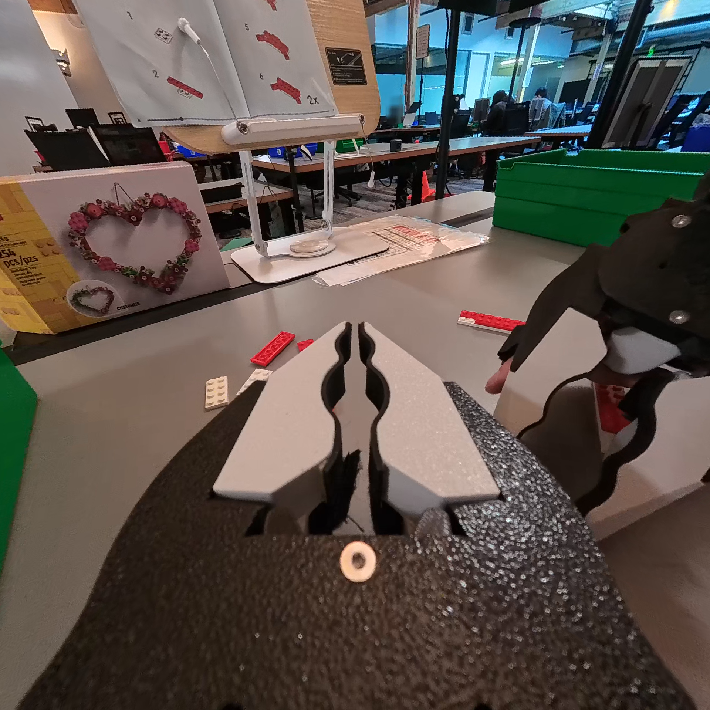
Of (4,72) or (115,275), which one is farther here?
(4,72)

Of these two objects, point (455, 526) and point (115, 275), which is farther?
point (115, 275)

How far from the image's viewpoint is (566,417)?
20.6cm

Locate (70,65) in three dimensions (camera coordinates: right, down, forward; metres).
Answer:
(-4.656, -4.740, 4.874)

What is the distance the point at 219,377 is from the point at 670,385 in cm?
28.3

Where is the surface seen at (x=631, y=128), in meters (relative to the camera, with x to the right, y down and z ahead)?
(1.296, -1.063, 1.398)

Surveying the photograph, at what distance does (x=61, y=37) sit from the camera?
15.679 feet

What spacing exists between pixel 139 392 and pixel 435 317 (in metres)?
0.281

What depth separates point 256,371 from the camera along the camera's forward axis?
0.255 metres

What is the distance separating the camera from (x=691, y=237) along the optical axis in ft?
0.409

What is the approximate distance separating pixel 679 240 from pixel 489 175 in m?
3.378

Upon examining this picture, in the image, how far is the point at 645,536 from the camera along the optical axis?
14.8cm

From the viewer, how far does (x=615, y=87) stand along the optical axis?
116.2 centimetres

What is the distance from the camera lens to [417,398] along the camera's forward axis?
0.089m

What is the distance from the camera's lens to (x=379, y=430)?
0.258 ft

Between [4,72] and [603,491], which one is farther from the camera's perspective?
[4,72]

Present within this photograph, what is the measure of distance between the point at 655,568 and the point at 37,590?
29.1 cm
